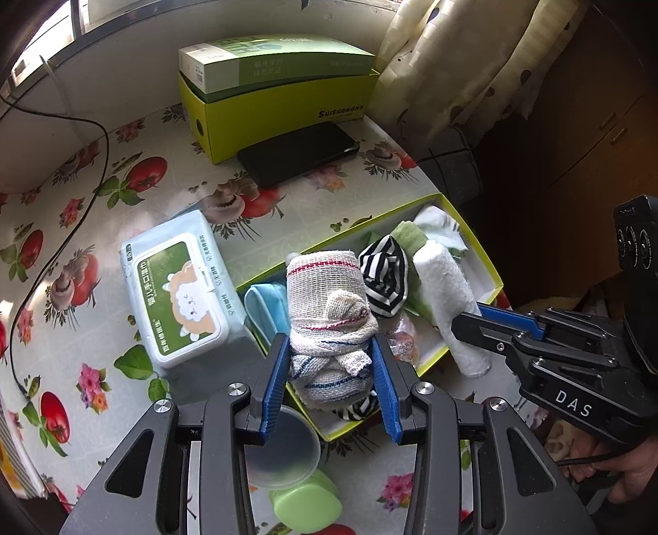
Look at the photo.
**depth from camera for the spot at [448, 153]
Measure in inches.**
23.9

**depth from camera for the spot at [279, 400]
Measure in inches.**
3.4

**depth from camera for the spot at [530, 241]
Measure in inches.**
28.8

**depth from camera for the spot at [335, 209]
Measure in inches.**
11.7

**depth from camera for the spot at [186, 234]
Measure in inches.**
7.3

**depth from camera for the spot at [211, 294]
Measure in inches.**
6.7

